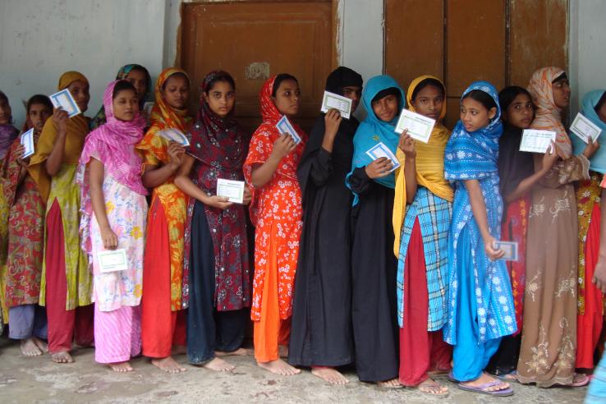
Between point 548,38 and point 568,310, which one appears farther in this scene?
point 548,38

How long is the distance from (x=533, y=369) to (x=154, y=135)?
9.12 feet

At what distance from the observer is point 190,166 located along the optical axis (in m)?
3.98

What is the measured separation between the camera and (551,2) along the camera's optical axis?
451 centimetres

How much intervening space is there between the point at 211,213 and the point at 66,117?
3.72 ft

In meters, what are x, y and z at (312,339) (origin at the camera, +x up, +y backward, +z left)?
(-0.85, -3.76, -0.06)

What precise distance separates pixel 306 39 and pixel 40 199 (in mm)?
2298

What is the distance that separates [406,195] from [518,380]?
1302mm

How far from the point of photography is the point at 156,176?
12.9ft

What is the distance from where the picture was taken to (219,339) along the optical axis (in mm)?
4168

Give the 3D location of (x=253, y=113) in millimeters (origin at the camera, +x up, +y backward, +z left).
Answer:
(695, -4766, 391)

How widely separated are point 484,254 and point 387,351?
81 centimetres

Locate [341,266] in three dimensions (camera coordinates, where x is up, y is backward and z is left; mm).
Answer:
(-400, -3750, -237)

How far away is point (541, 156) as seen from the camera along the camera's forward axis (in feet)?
11.9

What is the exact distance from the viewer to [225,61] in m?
4.82

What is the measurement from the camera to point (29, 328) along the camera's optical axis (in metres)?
4.19

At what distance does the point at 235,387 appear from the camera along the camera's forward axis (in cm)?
359

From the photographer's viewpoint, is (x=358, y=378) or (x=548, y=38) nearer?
(x=358, y=378)

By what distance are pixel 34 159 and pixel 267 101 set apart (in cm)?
162

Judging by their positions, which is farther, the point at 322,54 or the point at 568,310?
the point at 322,54

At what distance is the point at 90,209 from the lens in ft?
13.0
